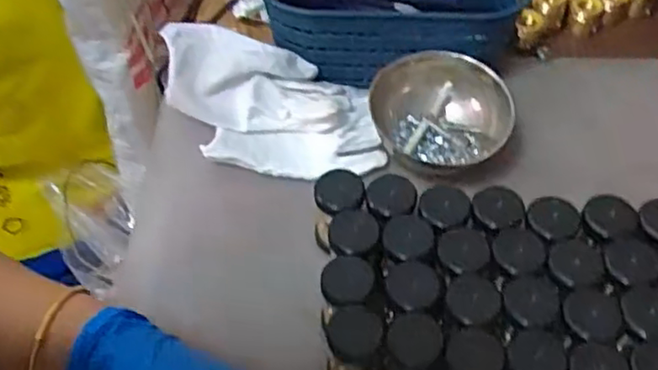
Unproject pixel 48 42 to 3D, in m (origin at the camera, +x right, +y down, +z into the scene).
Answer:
(-0.329, -0.167, 0.785)

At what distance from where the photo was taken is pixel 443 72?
552 mm

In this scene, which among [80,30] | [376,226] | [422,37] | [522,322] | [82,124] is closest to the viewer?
[522,322]

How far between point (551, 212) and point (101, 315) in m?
0.293

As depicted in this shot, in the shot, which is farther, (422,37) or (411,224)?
(422,37)

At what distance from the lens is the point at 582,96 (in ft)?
1.897

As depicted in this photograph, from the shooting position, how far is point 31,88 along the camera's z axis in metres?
0.829

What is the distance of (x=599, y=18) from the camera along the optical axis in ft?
2.114

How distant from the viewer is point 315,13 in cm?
53.9

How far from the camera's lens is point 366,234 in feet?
1.442

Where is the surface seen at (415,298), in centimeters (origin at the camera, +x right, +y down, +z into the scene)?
(5.3, 7.0, 41.3)

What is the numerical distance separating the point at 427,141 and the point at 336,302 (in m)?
0.190

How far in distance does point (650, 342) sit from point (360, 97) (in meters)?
0.292

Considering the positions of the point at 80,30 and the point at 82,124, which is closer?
the point at 80,30

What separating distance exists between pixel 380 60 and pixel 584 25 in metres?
0.222

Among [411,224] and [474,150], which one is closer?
[411,224]

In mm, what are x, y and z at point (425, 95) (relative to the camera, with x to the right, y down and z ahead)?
(78, -72, 540)

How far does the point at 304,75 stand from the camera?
0.568 m

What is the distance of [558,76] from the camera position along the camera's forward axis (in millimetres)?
594

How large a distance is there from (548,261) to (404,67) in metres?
0.214

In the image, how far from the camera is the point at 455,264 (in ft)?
1.408

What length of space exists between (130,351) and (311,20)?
325 mm

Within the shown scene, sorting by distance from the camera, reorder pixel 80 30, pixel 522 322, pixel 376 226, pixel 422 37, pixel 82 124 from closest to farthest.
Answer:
1. pixel 522 322
2. pixel 376 226
3. pixel 422 37
4. pixel 80 30
5. pixel 82 124
